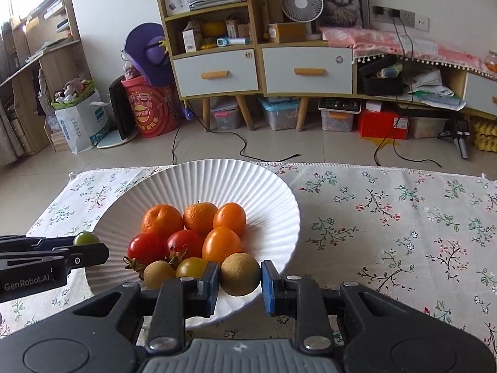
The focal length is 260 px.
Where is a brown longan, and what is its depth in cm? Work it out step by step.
Location: (241, 274)
Edge pixels: (240, 252), (240, 296)
Size in pixels = 296 - 252 = 44 px
Real size ≈ 2.3 cm
Depth = focal length * real size / size in pixels = 260 * 2.3 / 44 = 13.6 cm
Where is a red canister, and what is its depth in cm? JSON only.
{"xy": [150, 111], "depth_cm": 122.0}
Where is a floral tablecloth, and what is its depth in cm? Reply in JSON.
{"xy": [400, 220], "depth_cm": 24.9}
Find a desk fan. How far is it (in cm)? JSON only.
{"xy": [302, 2], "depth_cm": 80.6}
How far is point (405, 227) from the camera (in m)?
0.241
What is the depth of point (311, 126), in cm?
113.6
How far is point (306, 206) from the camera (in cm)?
28.7
